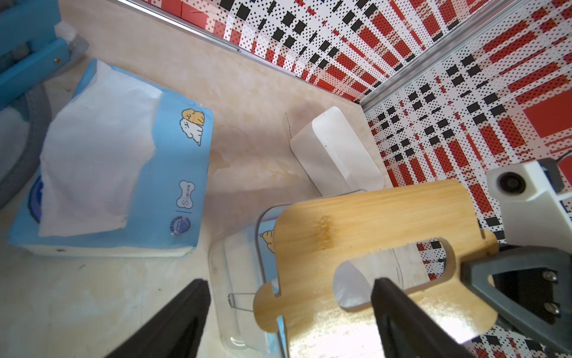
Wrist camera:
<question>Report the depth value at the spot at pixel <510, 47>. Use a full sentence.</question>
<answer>The photo places the spot at pixel <510, 47> at a depth of 46.5 cm.</answer>
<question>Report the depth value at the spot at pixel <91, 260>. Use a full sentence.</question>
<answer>The photo places the spot at pixel <91, 260> at a depth of 16.1 cm.</answer>
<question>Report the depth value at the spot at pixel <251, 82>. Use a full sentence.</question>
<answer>The photo places the spot at pixel <251, 82> at a depth of 36.0 cm.</answer>
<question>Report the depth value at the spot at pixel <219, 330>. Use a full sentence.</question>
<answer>The photo places the spot at pixel <219, 330> at a depth of 19.6 cm.</answer>
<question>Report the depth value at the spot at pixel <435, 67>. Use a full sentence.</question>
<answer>The photo places the spot at pixel <435, 67> at a depth of 57.1 cm.</answer>
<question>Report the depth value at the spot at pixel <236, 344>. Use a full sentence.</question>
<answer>The photo places the spot at pixel <236, 344> at a depth of 19.8 cm.</answer>
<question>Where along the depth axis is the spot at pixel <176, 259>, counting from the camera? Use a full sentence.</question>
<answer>The spot at pixel <176, 259> has a depth from the camera of 19.5 cm.</answer>
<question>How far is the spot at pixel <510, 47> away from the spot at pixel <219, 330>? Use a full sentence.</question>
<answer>The straight-line distance between the spot at pixel <510, 47> and the spot at pixel <219, 330> is 76.8 cm.</answer>
